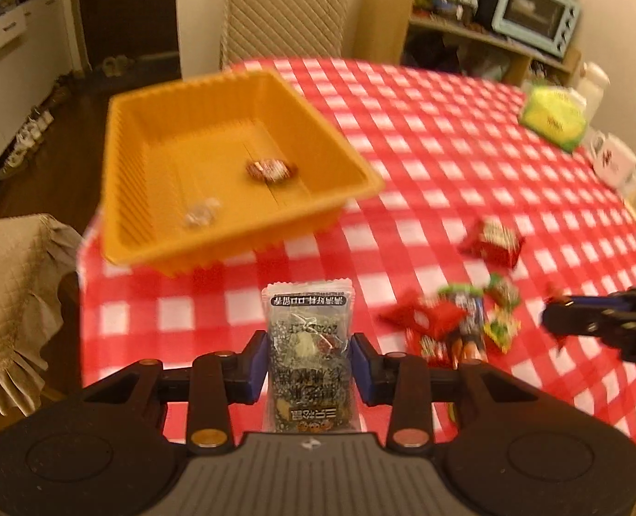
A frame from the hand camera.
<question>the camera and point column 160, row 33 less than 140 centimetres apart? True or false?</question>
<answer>False</answer>
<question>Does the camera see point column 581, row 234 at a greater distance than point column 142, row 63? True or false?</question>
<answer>False</answer>
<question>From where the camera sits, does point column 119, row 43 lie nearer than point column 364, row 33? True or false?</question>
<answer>False</answer>
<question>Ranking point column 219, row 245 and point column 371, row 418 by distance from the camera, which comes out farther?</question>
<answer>Point column 219, row 245</answer>
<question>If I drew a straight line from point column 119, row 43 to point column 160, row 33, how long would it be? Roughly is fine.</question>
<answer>40 centimetres</answer>
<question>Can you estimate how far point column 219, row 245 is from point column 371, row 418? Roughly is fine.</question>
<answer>17 centimetres</answer>
